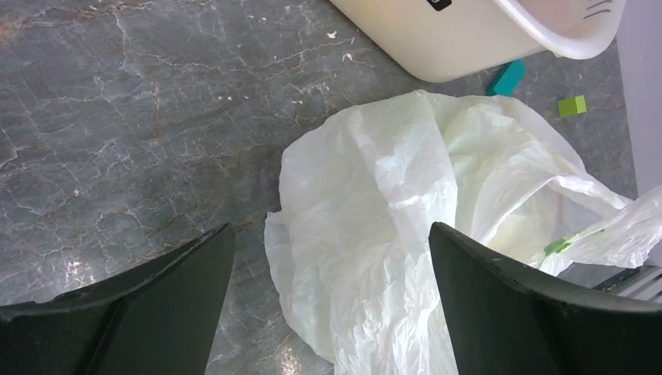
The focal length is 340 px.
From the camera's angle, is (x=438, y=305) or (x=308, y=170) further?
(x=308, y=170)

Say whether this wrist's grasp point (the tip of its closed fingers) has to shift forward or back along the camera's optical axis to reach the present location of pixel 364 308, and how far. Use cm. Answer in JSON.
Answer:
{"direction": "forward", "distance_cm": 2.6}

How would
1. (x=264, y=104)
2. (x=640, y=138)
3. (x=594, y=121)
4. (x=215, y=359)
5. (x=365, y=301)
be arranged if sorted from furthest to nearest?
1. (x=640, y=138)
2. (x=594, y=121)
3. (x=264, y=104)
4. (x=215, y=359)
5. (x=365, y=301)

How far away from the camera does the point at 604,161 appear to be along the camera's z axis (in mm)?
555

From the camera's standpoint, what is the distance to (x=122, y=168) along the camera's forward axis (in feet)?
0.746

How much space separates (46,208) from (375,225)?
202 millimetres

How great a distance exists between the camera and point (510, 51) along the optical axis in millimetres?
261

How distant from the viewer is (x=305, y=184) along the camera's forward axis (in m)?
0.236

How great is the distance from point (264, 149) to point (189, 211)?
0.075 m

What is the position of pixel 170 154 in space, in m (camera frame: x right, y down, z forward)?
(-0.120, -0.025, 0.243)

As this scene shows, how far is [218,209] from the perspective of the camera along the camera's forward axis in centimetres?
25.6

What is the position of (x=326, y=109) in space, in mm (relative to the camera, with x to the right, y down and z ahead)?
(-9, -72, 306)

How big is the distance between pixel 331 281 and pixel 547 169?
7.06 inches

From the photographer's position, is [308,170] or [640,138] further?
[640,138]

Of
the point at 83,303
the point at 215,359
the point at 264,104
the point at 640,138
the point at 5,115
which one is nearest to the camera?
the point at 83,303

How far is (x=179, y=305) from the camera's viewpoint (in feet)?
0.315

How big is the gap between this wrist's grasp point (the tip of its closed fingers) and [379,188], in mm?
48

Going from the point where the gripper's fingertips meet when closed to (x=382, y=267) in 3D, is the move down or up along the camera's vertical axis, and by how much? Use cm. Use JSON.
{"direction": "down", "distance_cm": 2.2}

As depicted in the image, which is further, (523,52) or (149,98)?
(523,52)

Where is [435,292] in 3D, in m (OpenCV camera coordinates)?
(0.052, 0.054, 0.176)

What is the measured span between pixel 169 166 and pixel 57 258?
87 mm

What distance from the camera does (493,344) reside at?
91mm

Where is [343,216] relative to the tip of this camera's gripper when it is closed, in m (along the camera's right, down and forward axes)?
(0.006, -0.002, 0.055)

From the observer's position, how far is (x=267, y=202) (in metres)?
0.274

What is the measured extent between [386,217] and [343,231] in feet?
0.106

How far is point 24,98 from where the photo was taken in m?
0.205

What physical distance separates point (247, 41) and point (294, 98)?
0.192ft
